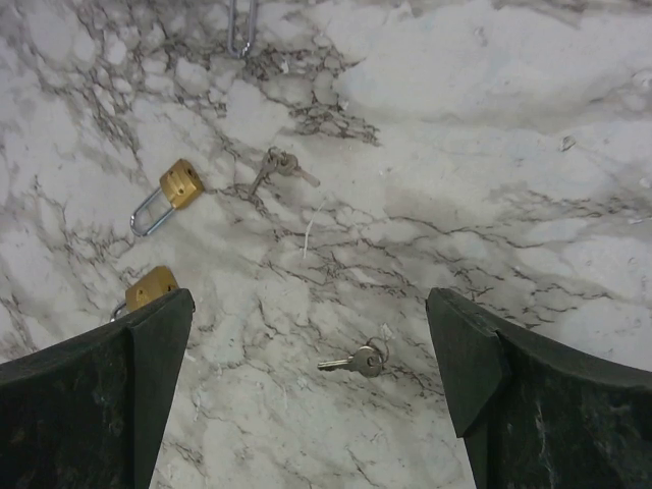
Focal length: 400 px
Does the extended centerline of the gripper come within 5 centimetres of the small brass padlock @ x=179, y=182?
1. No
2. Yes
1.
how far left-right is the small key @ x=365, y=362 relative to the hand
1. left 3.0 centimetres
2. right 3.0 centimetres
2.
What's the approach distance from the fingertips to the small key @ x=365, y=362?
2.1 centimetres.
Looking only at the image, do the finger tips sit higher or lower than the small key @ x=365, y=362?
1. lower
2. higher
2.
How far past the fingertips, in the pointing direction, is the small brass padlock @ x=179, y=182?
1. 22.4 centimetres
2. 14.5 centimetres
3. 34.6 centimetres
2.
